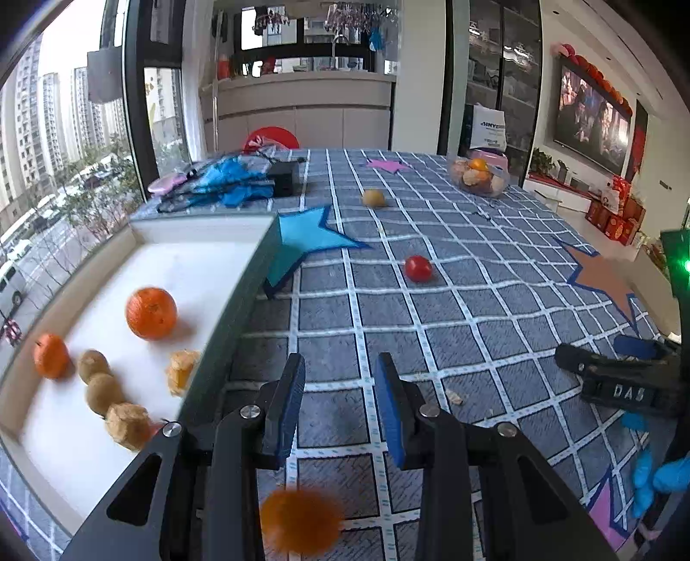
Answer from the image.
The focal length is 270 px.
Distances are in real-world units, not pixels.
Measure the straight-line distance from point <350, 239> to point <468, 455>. Around 23cm.
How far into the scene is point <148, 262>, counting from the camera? Around 23cm.
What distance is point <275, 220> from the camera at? Around 23cm.
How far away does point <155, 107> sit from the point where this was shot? Around 89cm.
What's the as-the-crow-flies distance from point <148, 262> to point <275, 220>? Around 15cm.
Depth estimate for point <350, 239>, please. Around 26cm.
